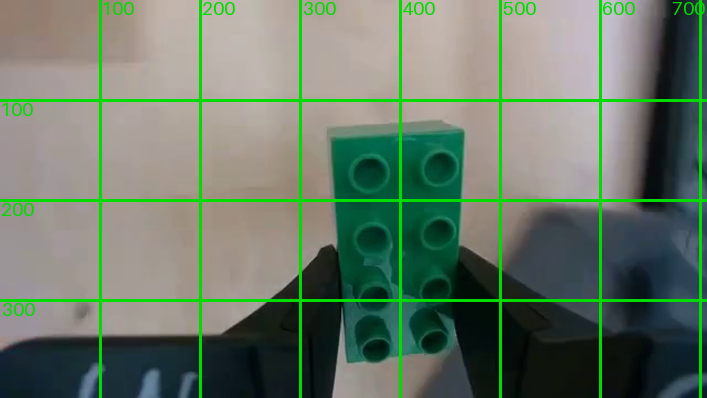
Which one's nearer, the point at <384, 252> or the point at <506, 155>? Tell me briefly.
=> The point at <384, 252> sits closer.
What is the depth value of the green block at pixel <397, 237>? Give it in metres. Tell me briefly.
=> That's 0.086 meters.
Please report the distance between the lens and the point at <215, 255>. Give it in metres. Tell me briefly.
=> Roughly 0.151 meters from the viewpoint.
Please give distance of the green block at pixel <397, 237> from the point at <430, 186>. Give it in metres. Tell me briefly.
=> Approximately 0.015 meters.
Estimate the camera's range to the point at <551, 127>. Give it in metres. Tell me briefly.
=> Approximately 0.209 meters.
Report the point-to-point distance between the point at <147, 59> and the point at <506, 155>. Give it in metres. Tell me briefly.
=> My estimate is 0.179 meters.
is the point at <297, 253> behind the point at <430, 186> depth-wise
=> yes
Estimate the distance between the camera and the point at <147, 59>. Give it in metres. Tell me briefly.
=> 0.130 meters.
